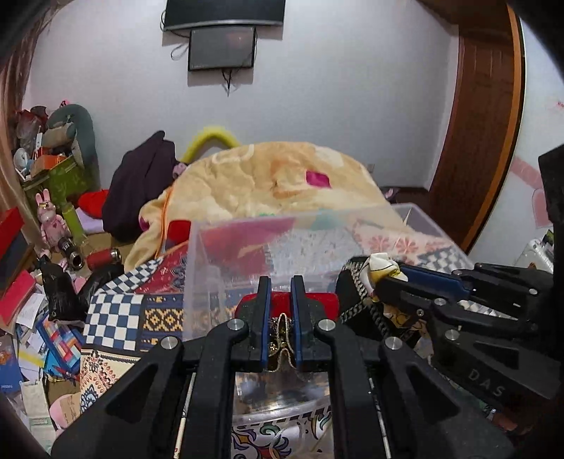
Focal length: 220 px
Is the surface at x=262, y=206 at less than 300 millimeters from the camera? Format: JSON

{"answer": false}

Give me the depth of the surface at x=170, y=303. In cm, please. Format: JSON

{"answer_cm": 19.8}

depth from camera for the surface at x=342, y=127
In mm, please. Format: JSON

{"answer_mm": 1476}

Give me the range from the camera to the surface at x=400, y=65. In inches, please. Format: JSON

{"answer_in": 46.9}

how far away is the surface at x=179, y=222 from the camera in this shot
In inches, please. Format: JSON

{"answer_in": 19.9}

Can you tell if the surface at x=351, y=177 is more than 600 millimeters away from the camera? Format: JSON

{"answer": true}

